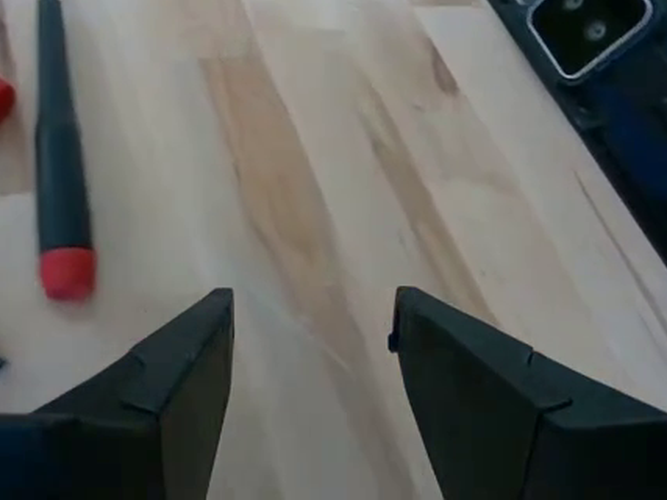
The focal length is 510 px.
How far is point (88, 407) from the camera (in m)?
0.058
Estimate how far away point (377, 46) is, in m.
0.222
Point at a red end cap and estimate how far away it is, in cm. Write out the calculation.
Position in the image: (64, 263)
Endpoints: (41, 275), (94, 275)
Size in the image = 94 - 41 = 53 px
Real size ≈ 1.3 cm
Depth = focal length · real size / size in the image = 510 · 1.3 / 53 = 12.5 cm
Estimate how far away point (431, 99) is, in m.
0.216
